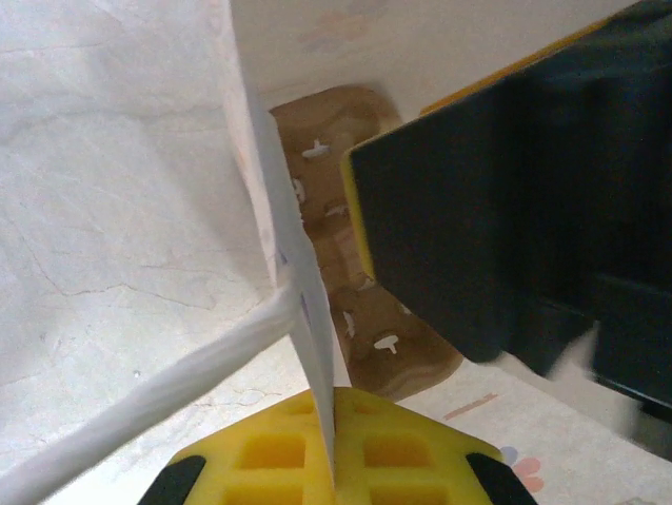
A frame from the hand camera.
The distance between the lens and pixel <52, 76> is 266 millimeters.
The segment joining pixel <111, 370> and pixel <370, 127> has a length of 223 millimeters.
In this image, pixel <17, 327> is behind pixel <370, 127> by roughly 45 millimeters.
In this image, the depth of pixel <434, 231> is roughly 82 millimeters.
